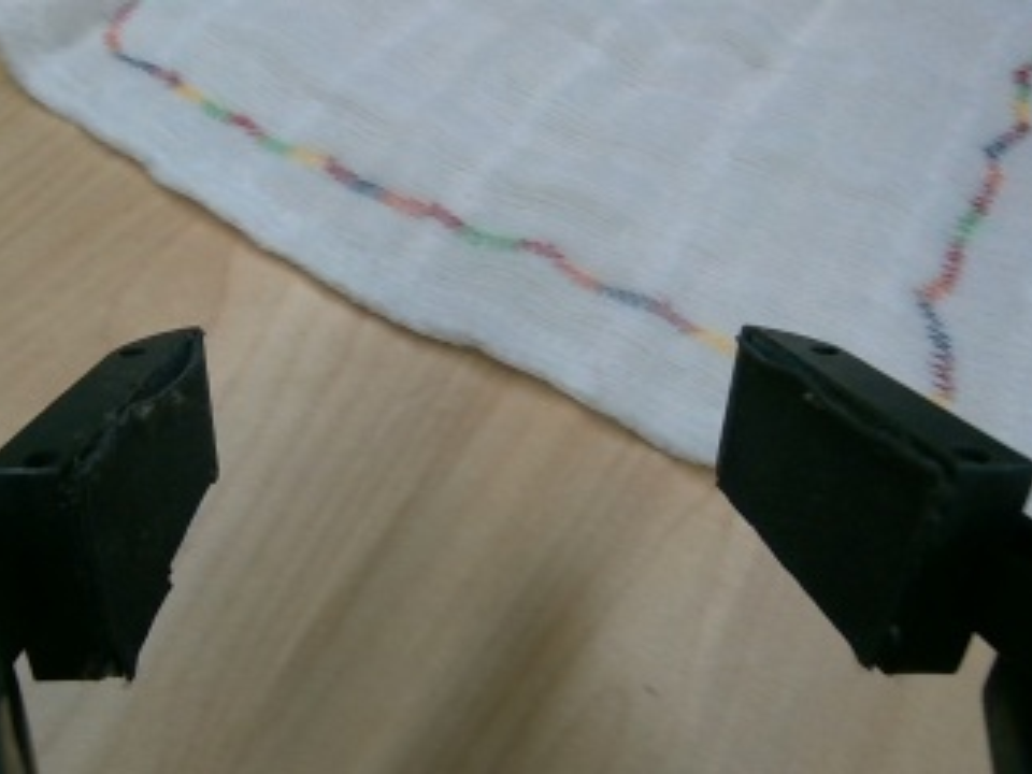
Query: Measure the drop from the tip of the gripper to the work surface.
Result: About 1.6 inches
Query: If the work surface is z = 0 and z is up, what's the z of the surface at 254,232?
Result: About 0.0 inches
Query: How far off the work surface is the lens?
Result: About 5.3 inches
